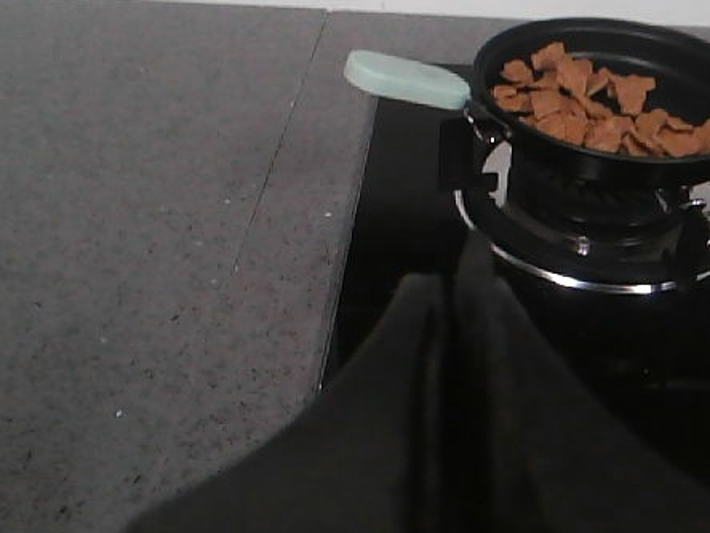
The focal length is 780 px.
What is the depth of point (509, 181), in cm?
46.5
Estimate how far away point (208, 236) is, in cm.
45.1
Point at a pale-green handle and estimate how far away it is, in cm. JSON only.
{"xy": [384, 76], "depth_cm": 36.1}
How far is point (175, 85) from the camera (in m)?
0.59
